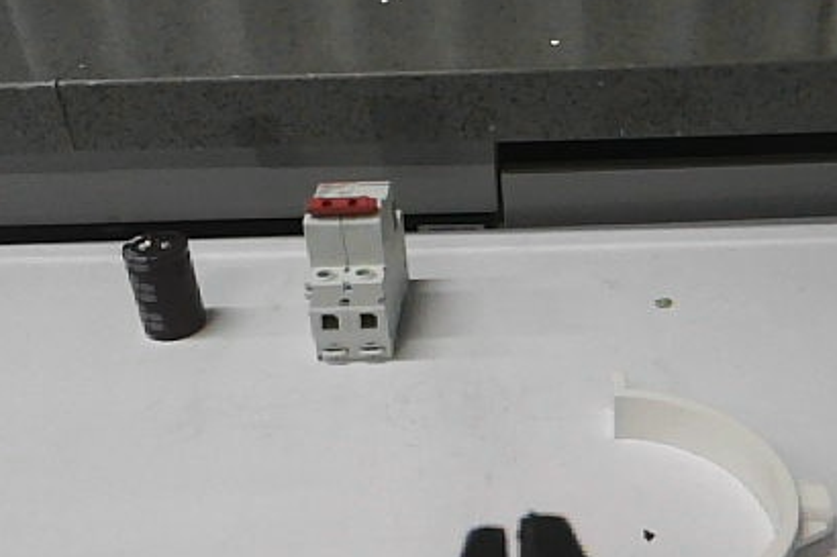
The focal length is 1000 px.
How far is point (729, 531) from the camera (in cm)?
36.4
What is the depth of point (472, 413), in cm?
43.3
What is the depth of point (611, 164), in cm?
57.9
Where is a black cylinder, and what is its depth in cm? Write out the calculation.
Location: (160, 268)
Edges: (151, 234), (177, 337)
Apparent size = √((177 - 151)² + (337 - 234)²) = 106 px
True size ≈ 5.1 cm
Depth = focal length × true size / apparent size = 1000 × 5.1 / 106 = 48.1 cm
